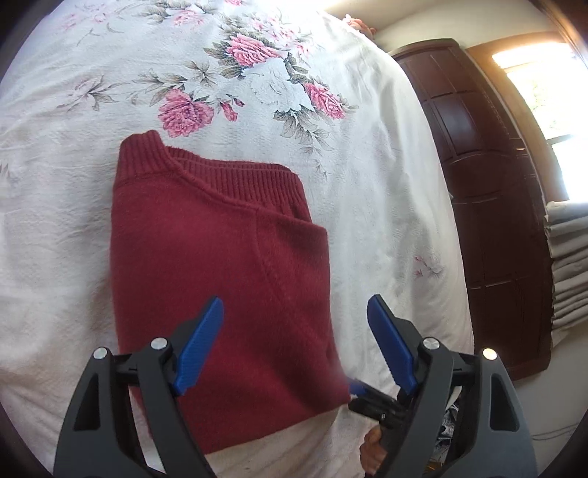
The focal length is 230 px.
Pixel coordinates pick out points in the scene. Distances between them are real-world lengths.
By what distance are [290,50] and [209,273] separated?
1.820ft

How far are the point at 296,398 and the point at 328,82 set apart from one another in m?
0.652

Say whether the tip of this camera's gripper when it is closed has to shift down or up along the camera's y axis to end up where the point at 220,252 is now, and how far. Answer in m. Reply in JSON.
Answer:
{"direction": "up", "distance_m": 0.025}

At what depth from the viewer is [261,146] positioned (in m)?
0.302

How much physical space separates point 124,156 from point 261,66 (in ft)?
1.081

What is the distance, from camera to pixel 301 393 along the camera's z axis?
208 millimetres

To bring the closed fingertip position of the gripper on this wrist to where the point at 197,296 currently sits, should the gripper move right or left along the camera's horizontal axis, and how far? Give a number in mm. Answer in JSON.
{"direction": "left", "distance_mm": 81}

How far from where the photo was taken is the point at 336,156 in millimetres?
396

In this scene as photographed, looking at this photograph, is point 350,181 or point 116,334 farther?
point 350,181

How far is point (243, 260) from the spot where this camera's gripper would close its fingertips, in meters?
0.094

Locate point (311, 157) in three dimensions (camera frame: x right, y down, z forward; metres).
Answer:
(0.026, -0.139, 0.355)

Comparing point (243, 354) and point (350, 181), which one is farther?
point (350, 181)

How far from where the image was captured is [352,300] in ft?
1.142

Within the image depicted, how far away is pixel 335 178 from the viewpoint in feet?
1.237

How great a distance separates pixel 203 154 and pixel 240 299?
181 millimetres

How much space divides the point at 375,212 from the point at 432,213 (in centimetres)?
22.1

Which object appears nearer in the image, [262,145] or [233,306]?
[233,306]

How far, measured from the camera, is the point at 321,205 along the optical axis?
1.122ft

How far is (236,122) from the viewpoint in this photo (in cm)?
28.6

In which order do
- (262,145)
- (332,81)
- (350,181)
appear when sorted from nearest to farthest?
(262,145) < (350,181) < (332,81)

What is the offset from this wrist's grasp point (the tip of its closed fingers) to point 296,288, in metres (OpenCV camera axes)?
(0.001, 0.014, 0.105)

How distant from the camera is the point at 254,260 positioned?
0.216 m

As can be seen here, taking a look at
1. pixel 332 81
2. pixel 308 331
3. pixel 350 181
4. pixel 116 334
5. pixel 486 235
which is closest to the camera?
pixel 116 334

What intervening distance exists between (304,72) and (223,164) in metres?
0.368

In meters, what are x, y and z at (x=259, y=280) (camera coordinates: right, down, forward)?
(-0.034, 0.036, 0.211)

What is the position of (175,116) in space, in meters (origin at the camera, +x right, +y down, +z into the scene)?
(-0.157, -0.164, 0.232)

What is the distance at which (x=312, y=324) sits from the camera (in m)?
0.235
